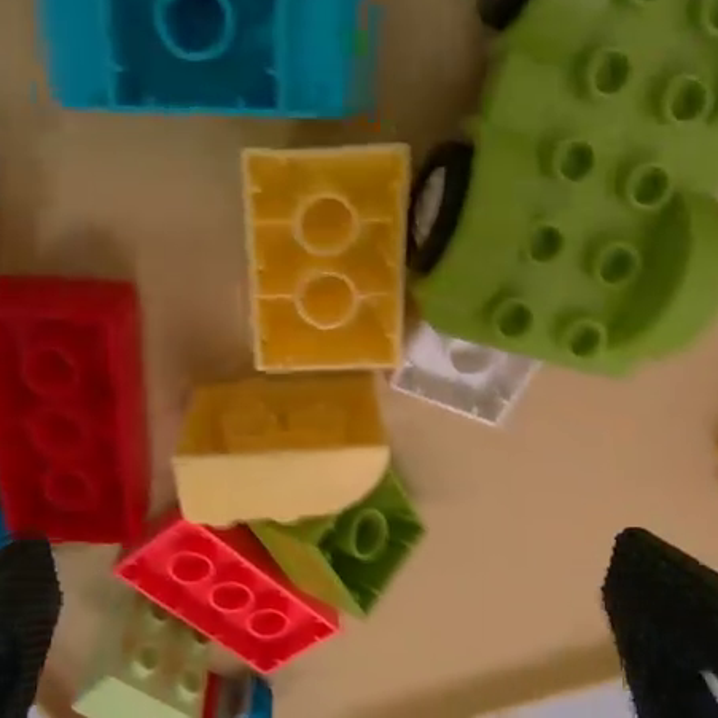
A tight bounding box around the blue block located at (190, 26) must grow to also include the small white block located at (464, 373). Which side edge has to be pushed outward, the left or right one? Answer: Right.
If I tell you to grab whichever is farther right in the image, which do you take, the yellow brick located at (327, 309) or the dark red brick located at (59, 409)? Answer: The yellow brick.
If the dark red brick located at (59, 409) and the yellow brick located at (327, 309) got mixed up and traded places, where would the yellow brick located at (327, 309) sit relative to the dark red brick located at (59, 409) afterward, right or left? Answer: Left.
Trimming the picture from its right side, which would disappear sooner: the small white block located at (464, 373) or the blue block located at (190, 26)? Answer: The small white block.
